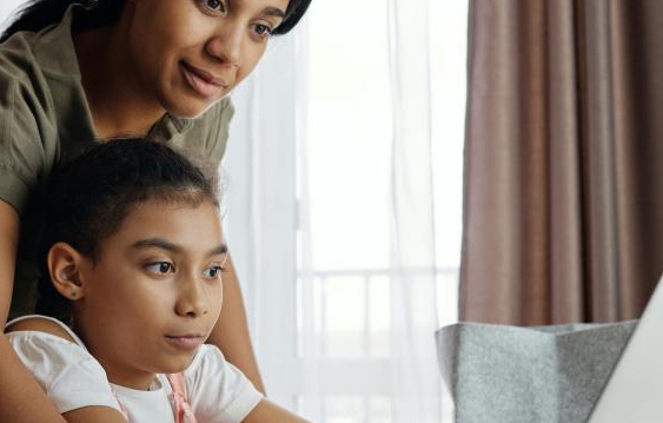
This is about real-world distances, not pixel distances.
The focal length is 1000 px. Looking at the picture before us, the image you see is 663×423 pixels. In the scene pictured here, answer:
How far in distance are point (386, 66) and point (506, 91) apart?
1.05 ft

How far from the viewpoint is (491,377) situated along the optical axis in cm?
116

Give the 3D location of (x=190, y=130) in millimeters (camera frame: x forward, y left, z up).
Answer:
(1194, 169, 97)

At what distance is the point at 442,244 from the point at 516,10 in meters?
0.57

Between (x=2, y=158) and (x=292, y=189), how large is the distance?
5.15 feet

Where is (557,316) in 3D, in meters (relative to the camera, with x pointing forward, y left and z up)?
(2.17, -0.49, -0.23)

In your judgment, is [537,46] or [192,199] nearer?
[192,199]

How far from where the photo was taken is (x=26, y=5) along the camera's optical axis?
122 centimetres

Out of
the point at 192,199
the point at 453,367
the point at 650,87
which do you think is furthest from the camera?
the point at 650,87

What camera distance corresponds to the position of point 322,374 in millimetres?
2384

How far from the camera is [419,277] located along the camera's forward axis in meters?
2.30

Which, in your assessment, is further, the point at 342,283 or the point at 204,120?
the point at 342,283

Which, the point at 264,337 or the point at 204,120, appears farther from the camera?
the point at 264,337

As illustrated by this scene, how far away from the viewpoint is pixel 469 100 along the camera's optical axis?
89.9 inches

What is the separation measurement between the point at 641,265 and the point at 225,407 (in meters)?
1.41

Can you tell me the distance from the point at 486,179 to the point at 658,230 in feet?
1.28

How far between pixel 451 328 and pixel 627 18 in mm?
1328

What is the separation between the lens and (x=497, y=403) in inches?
45.5

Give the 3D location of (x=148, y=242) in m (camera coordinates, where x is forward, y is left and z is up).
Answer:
(0.90, 0.16, -0.03)

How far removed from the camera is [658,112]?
2201mm

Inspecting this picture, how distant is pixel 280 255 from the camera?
7.92 feet

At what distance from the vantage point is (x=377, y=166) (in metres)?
2.40

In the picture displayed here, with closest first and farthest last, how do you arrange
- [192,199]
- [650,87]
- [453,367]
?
1. [192,199]
2. [453,367]
3. [650,87]
